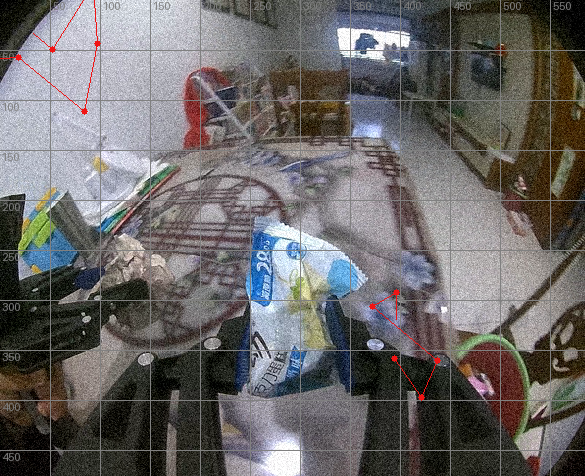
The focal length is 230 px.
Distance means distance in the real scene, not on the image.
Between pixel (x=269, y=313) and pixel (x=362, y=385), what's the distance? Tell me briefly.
Somewhere around 5.1 cm.
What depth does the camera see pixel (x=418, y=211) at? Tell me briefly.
It's 36.7 cm away.
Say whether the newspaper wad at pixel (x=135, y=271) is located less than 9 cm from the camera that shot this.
No.
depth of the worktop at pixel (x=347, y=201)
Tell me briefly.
The depth is 40.0 cm.
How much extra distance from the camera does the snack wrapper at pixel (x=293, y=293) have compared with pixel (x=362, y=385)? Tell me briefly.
I'd say 3.7 cm.
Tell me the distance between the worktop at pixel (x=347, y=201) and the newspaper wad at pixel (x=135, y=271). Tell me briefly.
About 35.4 cm apart.
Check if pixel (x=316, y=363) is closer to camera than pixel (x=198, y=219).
Yes.
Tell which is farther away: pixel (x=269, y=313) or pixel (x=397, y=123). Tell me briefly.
Pixel (x=397, y=123) lies farther out.
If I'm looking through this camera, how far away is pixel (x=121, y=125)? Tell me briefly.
Around 56.3 cm.
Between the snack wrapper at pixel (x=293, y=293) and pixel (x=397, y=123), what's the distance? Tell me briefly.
I get 380.7 cm.
